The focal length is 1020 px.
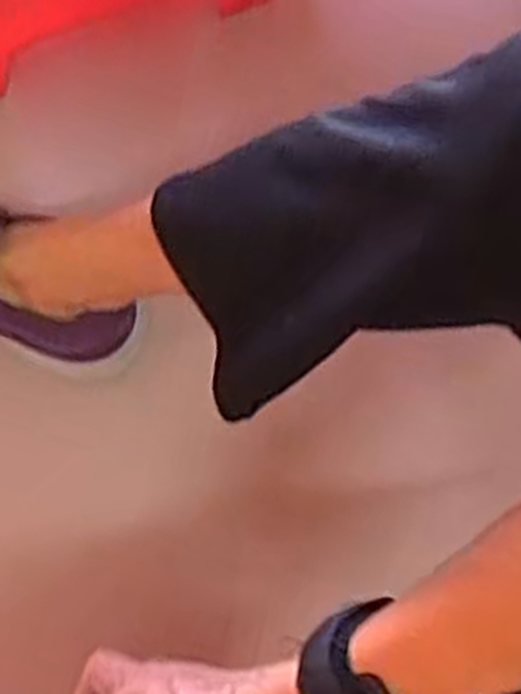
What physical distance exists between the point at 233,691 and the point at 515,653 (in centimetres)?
14.4

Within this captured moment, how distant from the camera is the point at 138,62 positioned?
774mm

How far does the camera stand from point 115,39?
744mm

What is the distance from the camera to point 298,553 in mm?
683

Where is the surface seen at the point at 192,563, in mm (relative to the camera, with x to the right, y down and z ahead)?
(-45, 136, 676)

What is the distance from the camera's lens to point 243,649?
66.0cm

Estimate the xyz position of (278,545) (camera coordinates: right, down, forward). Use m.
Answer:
(0.009, 0.124, 0.683)

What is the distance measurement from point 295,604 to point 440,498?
11.6 centimetres

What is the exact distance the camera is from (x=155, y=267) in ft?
1.78

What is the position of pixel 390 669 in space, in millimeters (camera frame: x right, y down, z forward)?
(44, 112, 392)

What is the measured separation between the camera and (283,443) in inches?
27.25

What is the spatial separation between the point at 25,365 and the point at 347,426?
21.6 cm

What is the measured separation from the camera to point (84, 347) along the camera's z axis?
642mm

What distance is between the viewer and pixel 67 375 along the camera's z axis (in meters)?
0.67

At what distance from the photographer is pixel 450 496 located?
0.70m
